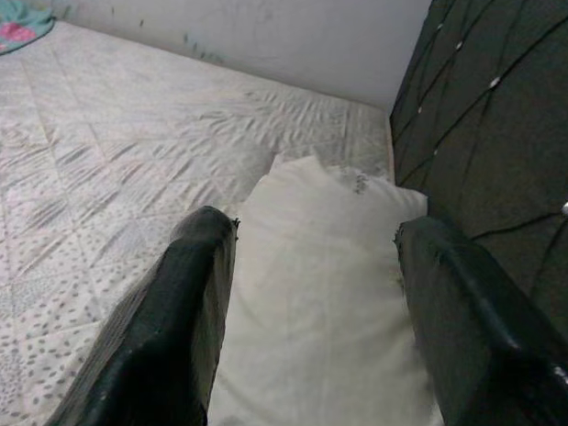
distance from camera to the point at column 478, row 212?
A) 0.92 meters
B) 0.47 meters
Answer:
B) 0.47 meters
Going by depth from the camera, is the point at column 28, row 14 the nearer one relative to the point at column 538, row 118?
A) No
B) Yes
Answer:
A) No
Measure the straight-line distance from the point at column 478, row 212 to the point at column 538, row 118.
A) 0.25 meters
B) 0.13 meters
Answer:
B) 0.13 meters
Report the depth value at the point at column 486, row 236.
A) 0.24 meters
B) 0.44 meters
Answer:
B) 0.44 meters
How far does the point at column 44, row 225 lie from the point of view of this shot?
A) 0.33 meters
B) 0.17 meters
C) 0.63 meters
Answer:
C) 0.63 meters
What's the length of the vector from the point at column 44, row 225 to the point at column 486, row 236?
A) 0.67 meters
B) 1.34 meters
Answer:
A) 0.67 meters
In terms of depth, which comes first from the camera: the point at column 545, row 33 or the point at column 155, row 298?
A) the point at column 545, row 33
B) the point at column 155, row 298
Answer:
B) the point at column 155, row 298
